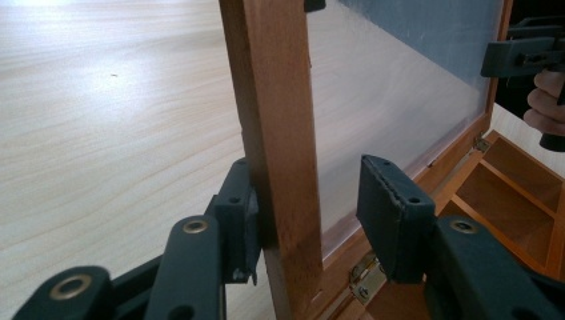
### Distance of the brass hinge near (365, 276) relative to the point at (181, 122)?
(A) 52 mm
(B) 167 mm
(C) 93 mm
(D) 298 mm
B

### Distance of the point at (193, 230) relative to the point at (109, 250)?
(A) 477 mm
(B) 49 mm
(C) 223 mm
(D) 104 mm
D

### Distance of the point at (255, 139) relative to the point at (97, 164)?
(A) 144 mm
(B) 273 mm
A

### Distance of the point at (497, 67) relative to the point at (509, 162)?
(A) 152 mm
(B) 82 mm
B

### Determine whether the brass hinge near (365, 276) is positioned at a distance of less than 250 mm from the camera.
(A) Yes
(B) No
A

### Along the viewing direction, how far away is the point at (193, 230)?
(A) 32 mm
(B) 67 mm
B

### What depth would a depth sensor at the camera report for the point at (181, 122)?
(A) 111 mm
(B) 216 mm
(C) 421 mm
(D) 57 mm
B

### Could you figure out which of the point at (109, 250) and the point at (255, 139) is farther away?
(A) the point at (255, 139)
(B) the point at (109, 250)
B

